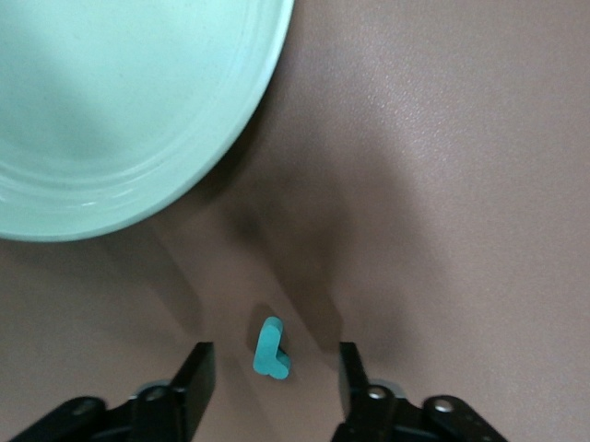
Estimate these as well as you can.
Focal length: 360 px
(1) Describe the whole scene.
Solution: A pale mint-green plate fills the upper left of a plain brownish surface. A small teal piece lies near the bottom, between the two black fingers of a gripper. Soft shadows fall across the middle.
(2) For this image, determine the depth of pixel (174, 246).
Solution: 15.8 centimeters
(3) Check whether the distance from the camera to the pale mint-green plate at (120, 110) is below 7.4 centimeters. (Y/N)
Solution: N
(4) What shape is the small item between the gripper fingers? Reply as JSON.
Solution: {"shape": "L-shaped"}
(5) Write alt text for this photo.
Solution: A small teal L-shaped piece lies between two black gripper fingers, near a mint-green plate on a brownish surface.
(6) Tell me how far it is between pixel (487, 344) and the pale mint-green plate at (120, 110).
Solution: 18.3 centimeters
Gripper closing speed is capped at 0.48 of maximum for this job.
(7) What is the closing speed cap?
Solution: 0.48 of maximum
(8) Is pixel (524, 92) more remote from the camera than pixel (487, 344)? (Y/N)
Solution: N
